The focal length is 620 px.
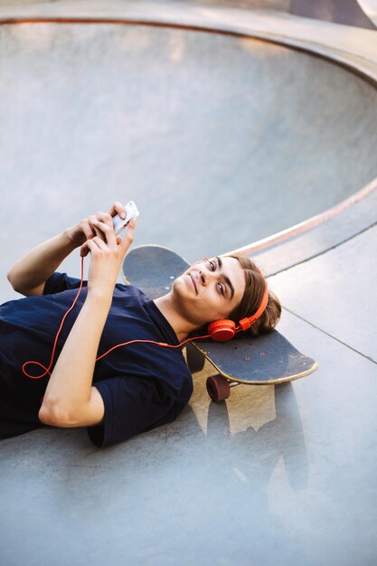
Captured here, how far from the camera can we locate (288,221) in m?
5.80

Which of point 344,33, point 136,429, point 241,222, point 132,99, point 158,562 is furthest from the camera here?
point 344,33

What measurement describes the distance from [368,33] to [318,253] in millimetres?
6318

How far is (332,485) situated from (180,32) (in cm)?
692

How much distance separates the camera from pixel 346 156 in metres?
6.21

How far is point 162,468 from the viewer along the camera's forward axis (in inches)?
92.4

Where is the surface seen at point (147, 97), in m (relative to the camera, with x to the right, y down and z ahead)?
(-0.48, -2.20, 7.38)

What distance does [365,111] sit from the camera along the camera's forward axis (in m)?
6.39

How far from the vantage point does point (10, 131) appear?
264 inches

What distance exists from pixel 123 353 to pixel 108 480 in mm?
468

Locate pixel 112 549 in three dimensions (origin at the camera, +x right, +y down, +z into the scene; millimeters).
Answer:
(-248, 869, 2033)

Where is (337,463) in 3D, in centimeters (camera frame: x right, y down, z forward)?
(58, 70, 240)

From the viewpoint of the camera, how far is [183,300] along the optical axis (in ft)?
8.25

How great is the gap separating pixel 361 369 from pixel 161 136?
15.3ft

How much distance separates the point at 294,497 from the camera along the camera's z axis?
2258 mm

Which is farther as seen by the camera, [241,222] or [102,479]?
[241,222]

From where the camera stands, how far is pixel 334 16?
379 inches

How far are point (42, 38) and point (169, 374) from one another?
253 inches

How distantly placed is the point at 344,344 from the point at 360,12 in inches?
315

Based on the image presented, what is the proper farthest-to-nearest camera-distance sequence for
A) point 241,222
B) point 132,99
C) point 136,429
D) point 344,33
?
point 344,33, point 132,99, point 241,222, point 136,429

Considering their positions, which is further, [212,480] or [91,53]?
[91,53]

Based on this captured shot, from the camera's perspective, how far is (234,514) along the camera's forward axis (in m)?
2.18

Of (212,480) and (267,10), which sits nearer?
(212,480)
